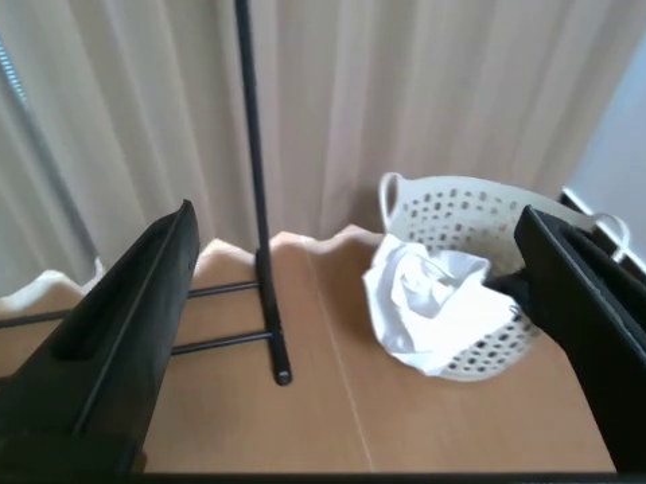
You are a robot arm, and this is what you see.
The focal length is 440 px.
(1) I want the one farther from the camera, the surface at (201, 41) or the surface at (45, 315).
Solution: surface at (45, 315)
(2) Find the distance between the surface at (201, 41) and the surface at (522, 67). Measure in metres. Number only.
Solution: 0.761
(3) Tell me whether the surface at (41, 192) is closer to the camera than the surface at (322, 304). Yes or no?
Solution: Yes.
